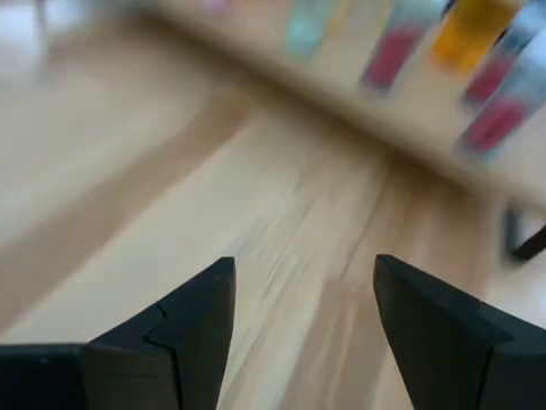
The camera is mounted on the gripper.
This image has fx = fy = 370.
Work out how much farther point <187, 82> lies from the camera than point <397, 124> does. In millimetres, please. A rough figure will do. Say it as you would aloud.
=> Forty-three millimetres
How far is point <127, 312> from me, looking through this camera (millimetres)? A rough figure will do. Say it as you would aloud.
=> One hundred forty-five millimetres
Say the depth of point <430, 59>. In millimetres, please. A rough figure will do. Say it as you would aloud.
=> Two hundred ninety-eight millimetres
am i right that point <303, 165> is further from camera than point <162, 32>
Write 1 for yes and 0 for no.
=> 0
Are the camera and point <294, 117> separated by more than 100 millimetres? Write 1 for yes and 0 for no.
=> 1
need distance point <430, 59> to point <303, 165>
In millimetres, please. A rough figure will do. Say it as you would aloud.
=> One hundred fifty-five millimetres
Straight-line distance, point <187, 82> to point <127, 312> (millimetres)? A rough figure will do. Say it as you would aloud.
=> One hundred seventy-two millimetres
